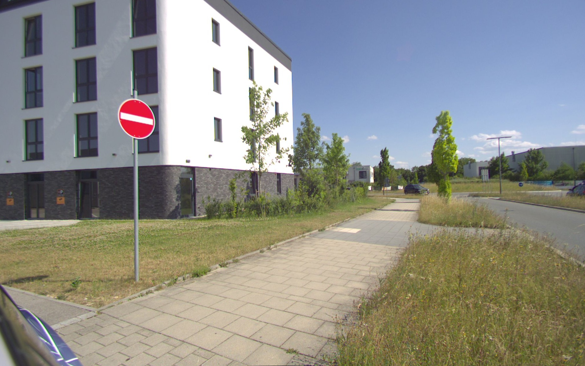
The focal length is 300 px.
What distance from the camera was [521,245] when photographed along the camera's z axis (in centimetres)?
602

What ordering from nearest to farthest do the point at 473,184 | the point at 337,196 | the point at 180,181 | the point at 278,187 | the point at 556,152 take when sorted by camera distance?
the point at 180,181, the point at 337,196, the point at 278,187, the point at 473,184, the point at 556,152

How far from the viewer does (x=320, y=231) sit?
9787 millimetres

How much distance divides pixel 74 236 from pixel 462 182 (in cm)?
5777

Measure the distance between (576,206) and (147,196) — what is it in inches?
942

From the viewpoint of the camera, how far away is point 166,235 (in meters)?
9.54

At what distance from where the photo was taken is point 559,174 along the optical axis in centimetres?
6835

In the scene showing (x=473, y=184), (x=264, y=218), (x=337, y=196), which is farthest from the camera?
(x=473, y=184)

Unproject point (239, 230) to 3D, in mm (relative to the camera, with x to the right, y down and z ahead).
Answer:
(-1624, 1545, 10075)

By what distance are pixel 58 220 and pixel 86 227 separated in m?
6.33

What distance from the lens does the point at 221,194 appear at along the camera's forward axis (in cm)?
2020

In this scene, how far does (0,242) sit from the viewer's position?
10032mm

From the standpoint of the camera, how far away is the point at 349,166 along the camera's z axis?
28.7 metres

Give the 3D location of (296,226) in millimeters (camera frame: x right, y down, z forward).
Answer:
(275, 1506, 10535)

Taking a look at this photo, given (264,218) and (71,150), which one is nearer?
(264,218)

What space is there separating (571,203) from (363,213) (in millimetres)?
12622

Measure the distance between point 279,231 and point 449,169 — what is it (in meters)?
13.7

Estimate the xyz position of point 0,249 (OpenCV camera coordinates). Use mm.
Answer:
(-7807, 1789, 8248)

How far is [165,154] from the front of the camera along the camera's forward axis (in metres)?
16.3

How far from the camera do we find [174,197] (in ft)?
54.2

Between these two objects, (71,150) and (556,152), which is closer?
(71,150)

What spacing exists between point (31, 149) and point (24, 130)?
3.88 feet

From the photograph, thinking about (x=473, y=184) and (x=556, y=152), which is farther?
(x=556, y=152)
